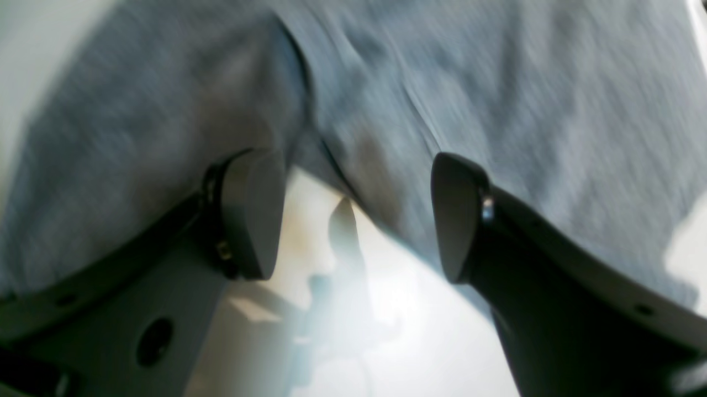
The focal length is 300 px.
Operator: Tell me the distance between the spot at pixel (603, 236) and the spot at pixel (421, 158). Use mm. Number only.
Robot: 143
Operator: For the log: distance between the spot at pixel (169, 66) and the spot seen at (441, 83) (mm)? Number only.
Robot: 171
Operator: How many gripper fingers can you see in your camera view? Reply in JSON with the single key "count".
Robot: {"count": 2}
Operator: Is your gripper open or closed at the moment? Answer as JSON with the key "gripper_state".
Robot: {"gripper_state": "open"}
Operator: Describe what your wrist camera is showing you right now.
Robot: A piece of blue-grey fabric with a pattern of small pale marks lies loosely spread and folded on a smooth, light-coloured surface. Two dark shapes reach in from the lower left and lower right, and a soft shadow falls on the surface between them.
